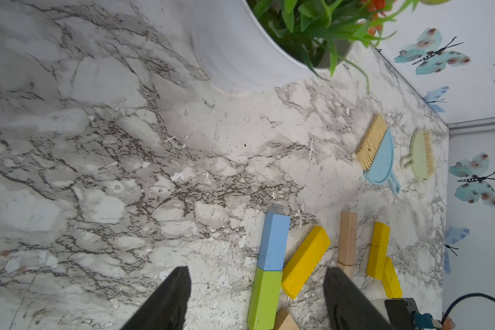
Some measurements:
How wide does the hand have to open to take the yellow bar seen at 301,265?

Maybe 3.4 cm.

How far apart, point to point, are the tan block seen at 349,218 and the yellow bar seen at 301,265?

Looks like 11.8 cm.

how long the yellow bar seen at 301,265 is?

Roughly 9.2 cm at its longest.

